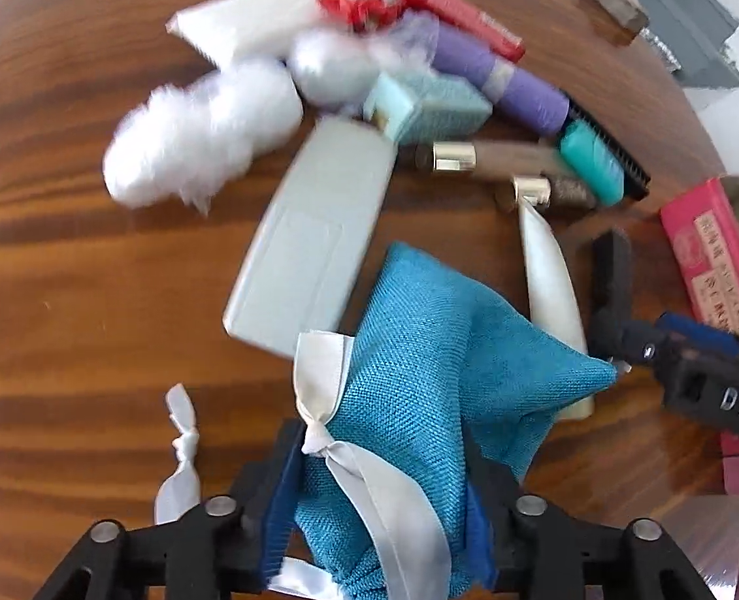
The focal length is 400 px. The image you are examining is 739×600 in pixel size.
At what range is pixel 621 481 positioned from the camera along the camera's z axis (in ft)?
0.52

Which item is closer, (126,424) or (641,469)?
(126,424)

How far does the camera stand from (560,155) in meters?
0.20

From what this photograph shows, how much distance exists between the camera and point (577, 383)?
12.0 centimetres

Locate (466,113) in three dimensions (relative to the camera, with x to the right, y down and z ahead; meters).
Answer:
(0.044, -0.087, 0.168)

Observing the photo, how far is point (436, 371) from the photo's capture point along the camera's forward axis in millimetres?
104

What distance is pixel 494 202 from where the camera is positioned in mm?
187

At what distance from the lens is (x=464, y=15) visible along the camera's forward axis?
0.20 meters

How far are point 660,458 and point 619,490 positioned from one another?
0.04 meters

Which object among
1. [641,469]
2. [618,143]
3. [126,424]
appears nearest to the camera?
[126,424]

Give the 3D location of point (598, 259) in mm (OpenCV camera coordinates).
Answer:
(123, -23, 191)

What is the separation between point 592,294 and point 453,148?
10.3cm

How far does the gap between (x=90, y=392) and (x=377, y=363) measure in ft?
0.34

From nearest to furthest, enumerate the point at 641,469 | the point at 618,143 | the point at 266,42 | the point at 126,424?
the point at 126,424
the point at 266,42
the point at 641,469
the point at 618,143

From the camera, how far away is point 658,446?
0.17 meters

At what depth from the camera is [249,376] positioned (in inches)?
5.21

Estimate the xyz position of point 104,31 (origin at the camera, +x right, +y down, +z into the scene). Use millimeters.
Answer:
(-162, -169, 164)

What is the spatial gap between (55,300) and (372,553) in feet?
0.47

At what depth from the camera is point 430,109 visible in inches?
5.85

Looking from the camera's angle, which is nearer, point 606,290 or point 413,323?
point 413,323

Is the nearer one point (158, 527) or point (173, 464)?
point (158, 527)

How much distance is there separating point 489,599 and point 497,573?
4.05 inches

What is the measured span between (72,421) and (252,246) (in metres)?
0.09
